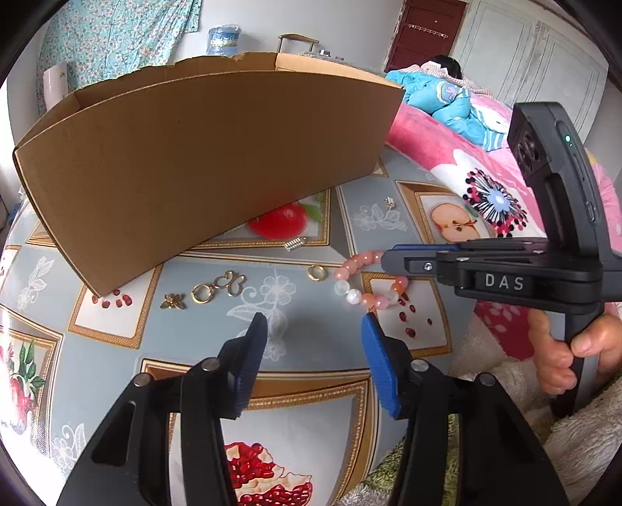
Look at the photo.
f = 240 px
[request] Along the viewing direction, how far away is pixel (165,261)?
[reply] 136 mm
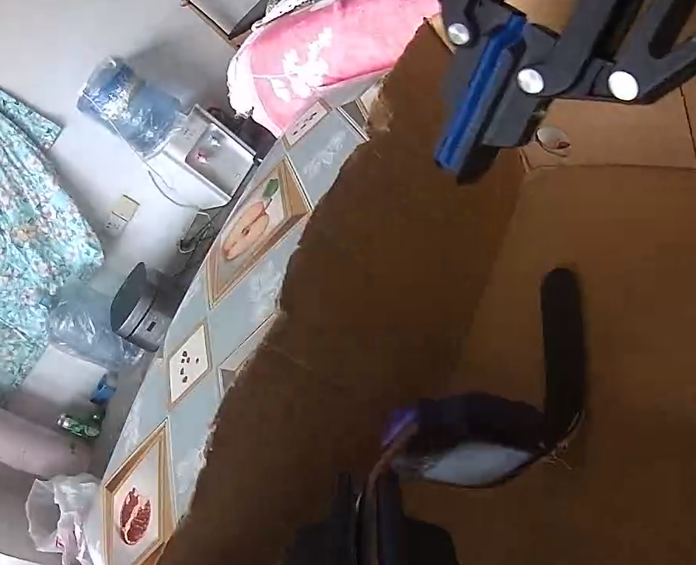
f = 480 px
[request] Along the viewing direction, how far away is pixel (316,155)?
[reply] 441 mm
